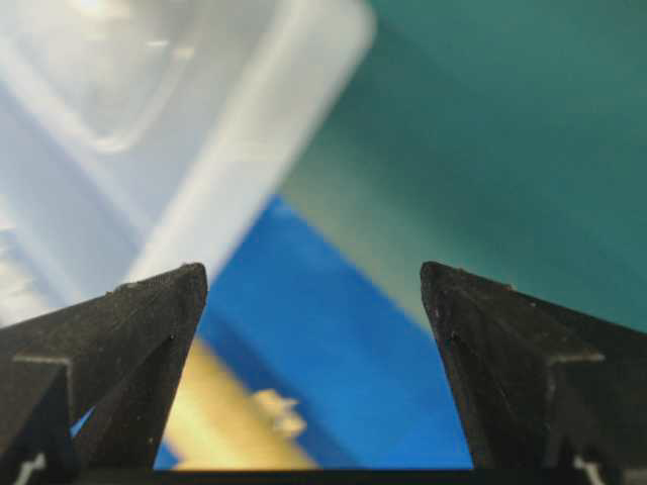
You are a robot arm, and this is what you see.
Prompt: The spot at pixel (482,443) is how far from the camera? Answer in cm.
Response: 11.9

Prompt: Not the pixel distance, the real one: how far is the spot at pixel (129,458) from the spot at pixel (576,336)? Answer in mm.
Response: 78

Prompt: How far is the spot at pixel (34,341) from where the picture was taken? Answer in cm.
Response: 9.8

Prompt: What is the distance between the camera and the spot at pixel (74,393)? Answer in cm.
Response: 9.1

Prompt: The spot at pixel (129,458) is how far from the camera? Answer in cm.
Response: 11.6

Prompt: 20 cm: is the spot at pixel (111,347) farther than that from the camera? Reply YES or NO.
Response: NO

